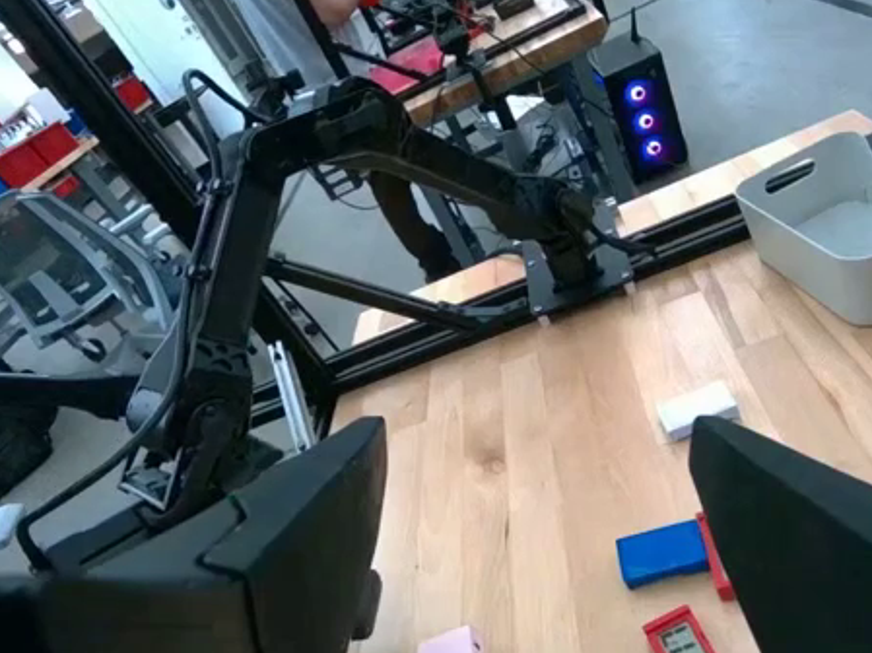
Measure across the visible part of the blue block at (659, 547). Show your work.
Actual size ≈ 3.3 cm
Edge pixels: (655, 529), (667, 576)
Apparent size = √((667 - 655)² + (576 - 529)²) = 49 px
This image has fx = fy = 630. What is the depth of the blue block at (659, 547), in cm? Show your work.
Distance = focal length × actual size / apparent size = 630 × 3.3 / 49 = 42.4 cm
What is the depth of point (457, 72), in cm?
189.3
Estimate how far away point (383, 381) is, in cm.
80.6
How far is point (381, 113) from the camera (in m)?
0.466
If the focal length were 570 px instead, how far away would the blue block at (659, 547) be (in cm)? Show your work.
Distance = focal length × actual size / apparent size = 570 × 3.3 / 49 = 38.4 cm
